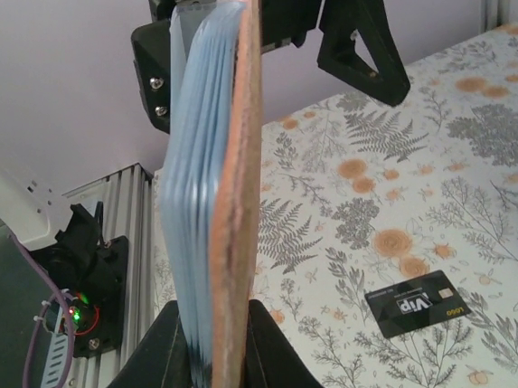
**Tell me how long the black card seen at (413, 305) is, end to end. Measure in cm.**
Around 8.3 cm.

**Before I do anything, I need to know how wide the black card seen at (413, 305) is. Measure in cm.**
Around 5.1 cm.

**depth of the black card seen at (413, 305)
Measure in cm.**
Around 39.7 cm.

